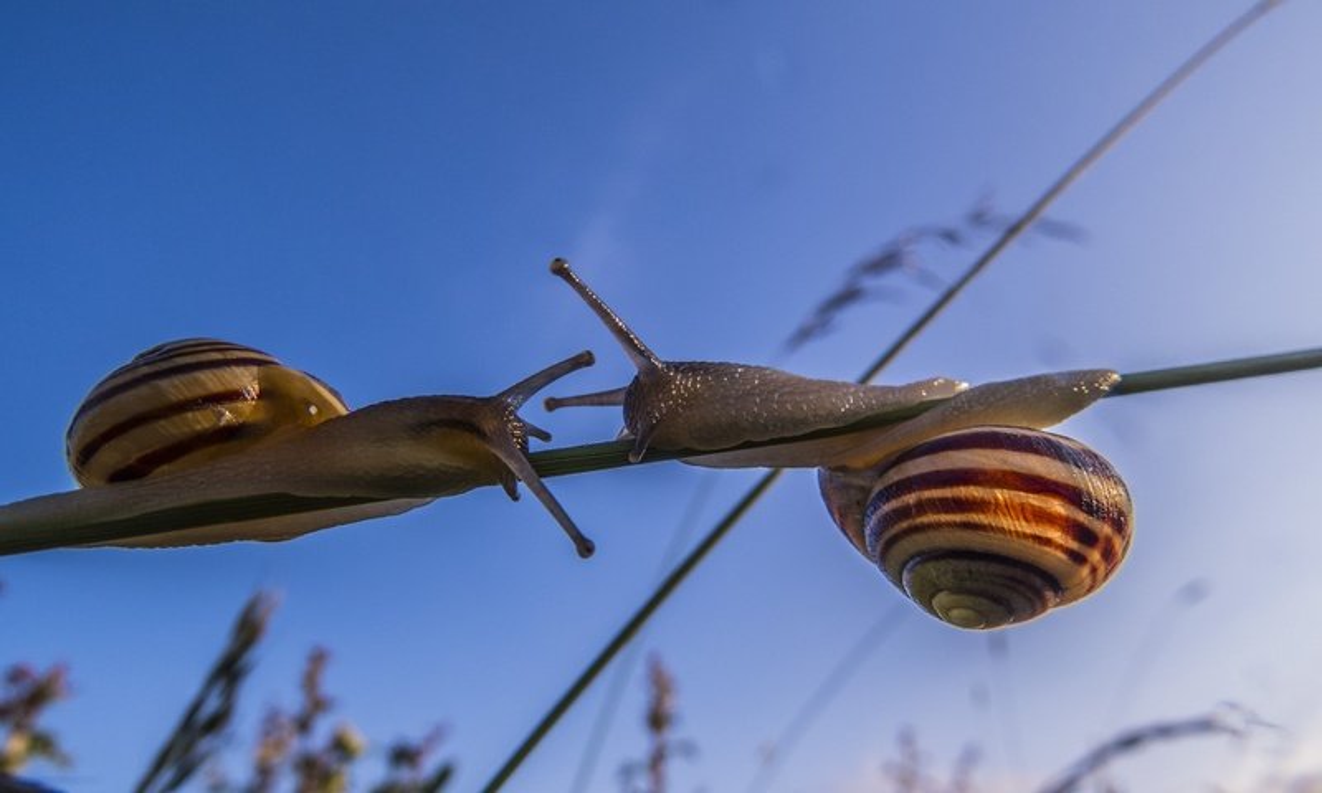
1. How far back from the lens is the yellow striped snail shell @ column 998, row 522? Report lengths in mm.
About 106mm
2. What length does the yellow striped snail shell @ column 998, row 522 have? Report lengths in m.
About 0.02m
